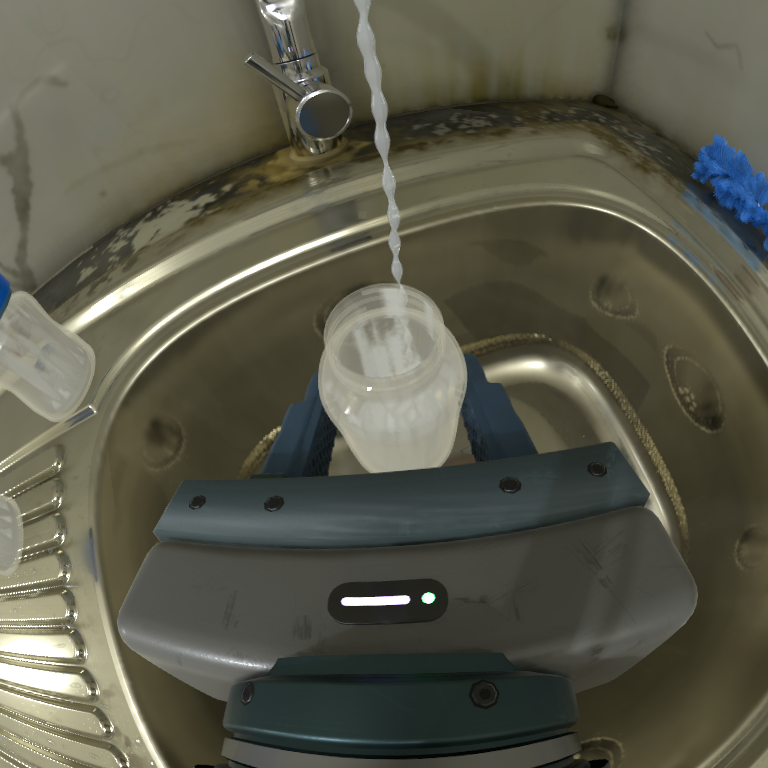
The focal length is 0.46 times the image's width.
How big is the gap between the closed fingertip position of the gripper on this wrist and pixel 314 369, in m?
0.118

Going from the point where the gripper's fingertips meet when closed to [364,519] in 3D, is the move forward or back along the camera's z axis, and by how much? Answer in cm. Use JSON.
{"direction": "back", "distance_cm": 9.8}

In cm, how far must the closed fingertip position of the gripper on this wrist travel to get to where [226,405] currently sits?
14.5

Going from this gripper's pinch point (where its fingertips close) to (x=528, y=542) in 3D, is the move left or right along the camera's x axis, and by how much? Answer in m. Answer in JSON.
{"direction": "right", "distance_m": 0.020}

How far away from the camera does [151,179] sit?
222 millimetres

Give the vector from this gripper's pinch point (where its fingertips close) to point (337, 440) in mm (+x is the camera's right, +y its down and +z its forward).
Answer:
(-50, 55, 168)

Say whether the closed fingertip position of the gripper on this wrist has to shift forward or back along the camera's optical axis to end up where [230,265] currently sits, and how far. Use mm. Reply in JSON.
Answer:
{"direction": "forward", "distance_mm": 31}

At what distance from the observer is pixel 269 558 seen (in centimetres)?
5.8

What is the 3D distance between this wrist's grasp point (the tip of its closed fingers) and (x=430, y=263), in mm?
100

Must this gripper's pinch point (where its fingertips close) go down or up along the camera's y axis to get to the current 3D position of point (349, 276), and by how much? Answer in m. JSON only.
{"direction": "up", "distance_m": 0.064}

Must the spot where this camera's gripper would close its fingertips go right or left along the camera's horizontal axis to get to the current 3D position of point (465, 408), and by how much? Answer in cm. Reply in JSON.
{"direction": "right", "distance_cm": 2.6}

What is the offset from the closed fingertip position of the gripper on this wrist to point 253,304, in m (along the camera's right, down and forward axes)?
(-0.082, -0.045, 0.032)

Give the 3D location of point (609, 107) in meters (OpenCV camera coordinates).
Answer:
(0.271, -0.332, 0.272)

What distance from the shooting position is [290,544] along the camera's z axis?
63mm

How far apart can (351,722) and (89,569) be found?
186mm

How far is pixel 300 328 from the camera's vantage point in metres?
0.227

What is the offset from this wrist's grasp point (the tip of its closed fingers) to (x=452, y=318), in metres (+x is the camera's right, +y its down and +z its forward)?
(0.049, -0.051, 0.113)

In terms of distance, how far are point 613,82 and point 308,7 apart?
36.0 centimetres

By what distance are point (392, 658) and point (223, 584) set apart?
0.034m

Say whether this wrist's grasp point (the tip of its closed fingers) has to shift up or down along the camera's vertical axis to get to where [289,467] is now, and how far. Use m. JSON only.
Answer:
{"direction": "down", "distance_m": 0.027}
